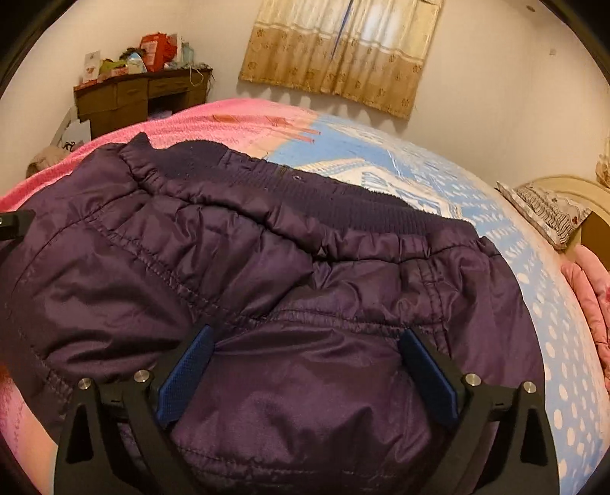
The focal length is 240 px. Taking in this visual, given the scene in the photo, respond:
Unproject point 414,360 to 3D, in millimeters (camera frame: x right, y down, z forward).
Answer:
(46, 42, 87)

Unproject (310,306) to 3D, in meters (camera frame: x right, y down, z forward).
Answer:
(0.002, 0.021, 0.106)

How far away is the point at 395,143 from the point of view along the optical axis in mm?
768

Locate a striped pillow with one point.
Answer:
(549,213)

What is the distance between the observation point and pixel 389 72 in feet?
3.904

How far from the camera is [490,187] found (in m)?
0.872

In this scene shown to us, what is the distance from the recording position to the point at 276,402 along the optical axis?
7.3cm

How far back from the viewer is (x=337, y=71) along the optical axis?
1.261 m

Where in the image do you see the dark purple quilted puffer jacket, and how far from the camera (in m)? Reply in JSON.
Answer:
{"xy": [236, 274], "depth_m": 0.109}

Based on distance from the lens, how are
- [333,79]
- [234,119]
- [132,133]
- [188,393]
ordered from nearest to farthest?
1. [188,393]
2. [132,133]
3. [234,119]
4. [333,79]

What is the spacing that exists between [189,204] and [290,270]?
70 millimetres

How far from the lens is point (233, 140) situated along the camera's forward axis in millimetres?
347

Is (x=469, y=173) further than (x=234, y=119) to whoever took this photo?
Yes

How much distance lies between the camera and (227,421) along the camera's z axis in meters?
0.064

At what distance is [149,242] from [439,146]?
1937 mm

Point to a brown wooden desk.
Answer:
(126,99)

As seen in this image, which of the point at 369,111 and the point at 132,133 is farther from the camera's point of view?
the point at 369,111

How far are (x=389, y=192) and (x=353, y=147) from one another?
23.1 cm

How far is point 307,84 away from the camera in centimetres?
135.7

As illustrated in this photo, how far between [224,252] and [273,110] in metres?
0.733
